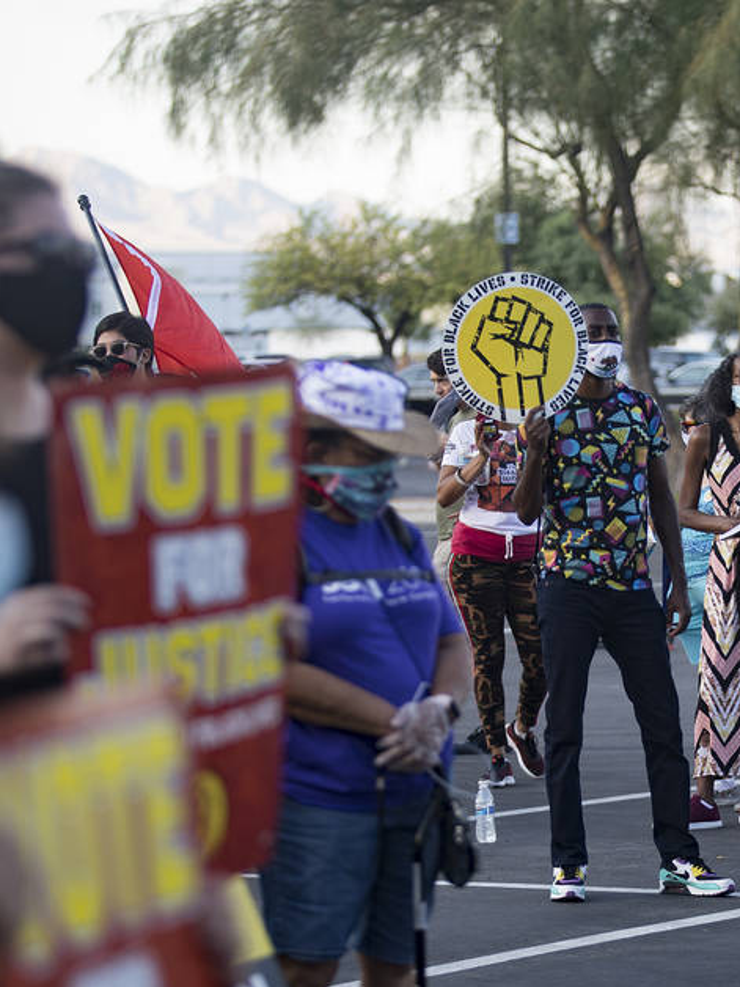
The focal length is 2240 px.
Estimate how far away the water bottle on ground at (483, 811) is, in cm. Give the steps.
Opposite edges: (482, 780), (486, 844)
Actual size ≈ 28.9 cm
Size in pixels = √((486 − 482)² + (844 − 780)²) = 64 px
Depth = focal length × actual size ÷ size in pixels = 2240 × 28.9 ÷ 64 = 1011.5 cm
